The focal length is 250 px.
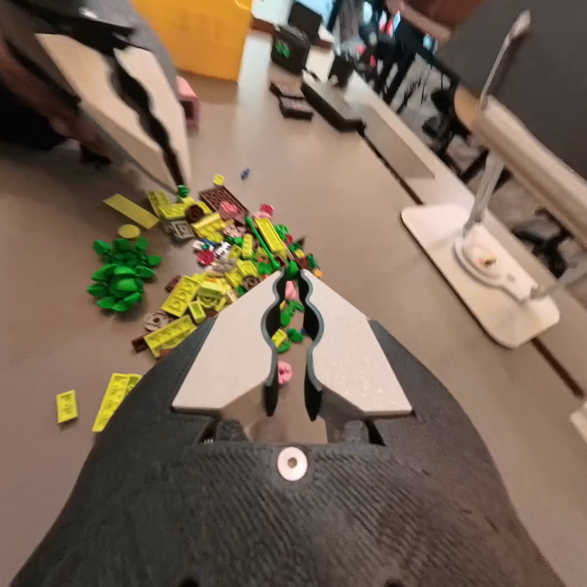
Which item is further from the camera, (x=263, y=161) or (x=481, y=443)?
(x=263, y=161)

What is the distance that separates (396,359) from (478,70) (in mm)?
365

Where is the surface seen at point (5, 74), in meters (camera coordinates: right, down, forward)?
(-0.218, -0.166, 0.187)

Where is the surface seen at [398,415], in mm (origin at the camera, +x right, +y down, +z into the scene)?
(27, 31, 63)

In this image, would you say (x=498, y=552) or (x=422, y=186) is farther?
(x=422, y=186)

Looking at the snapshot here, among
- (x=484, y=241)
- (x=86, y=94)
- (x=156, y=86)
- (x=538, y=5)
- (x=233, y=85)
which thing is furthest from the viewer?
(x=233, y=85)

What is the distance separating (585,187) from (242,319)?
0.275m

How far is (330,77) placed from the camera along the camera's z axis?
1.837 feet

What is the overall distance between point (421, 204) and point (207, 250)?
1.165ft

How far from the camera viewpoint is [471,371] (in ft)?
0.822

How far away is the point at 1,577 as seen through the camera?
0.111m

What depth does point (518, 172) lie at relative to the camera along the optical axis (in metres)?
0.232

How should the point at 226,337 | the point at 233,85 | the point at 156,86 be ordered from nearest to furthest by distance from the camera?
the point at 226,337 < the point at 156,86 < the point at 233,85

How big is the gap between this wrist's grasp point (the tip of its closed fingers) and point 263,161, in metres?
0.246

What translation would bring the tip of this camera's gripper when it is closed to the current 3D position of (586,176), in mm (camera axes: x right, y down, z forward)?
(234, -79, 44)

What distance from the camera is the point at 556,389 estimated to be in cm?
27.2

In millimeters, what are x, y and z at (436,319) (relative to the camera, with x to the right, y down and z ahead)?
(159, 29, 274)

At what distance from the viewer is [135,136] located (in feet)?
0.500

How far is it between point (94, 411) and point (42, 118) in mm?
267

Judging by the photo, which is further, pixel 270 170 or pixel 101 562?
pixel 270 170

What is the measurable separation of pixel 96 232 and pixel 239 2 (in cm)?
45.3

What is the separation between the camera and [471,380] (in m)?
0.244

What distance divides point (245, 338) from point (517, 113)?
33.4 centimetres

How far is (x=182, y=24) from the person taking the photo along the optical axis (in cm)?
34.0

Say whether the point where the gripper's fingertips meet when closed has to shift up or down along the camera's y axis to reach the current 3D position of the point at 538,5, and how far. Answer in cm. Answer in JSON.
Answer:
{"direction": "up", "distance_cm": 26.3}

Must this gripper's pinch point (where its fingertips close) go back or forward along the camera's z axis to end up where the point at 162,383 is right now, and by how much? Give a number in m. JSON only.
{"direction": "back", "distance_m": 0.082}

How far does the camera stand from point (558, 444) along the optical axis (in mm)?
235
